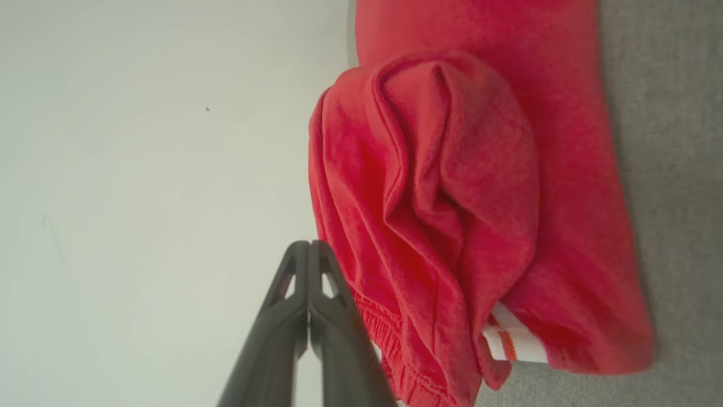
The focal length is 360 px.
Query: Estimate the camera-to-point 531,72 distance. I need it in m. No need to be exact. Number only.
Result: 0.15
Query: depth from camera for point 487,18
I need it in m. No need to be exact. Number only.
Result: 0.16
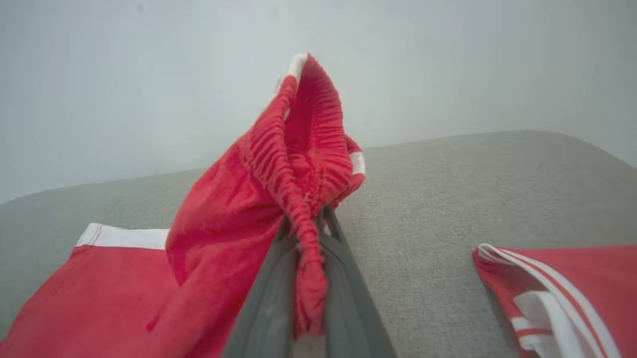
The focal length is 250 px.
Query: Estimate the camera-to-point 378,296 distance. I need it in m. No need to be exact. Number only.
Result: 0.15
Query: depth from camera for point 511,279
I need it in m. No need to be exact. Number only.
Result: 0.13
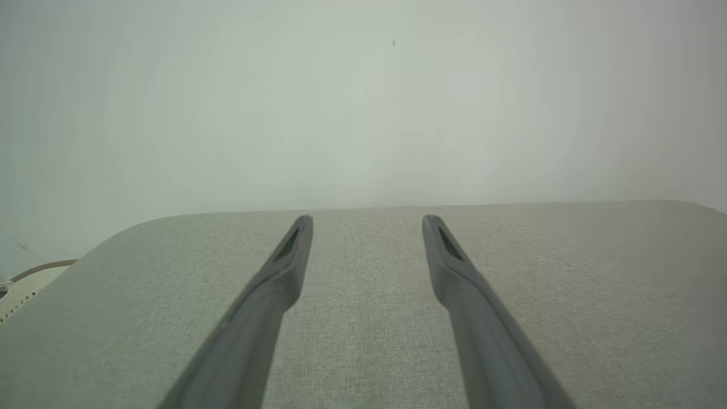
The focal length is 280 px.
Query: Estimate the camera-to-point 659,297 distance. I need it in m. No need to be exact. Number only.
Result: 0.25
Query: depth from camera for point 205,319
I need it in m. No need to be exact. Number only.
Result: 0.23
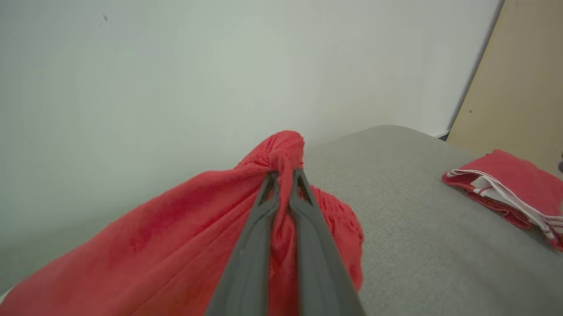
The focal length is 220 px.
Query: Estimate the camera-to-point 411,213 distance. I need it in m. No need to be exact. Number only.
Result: 0.31
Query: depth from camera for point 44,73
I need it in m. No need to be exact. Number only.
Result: 0.27
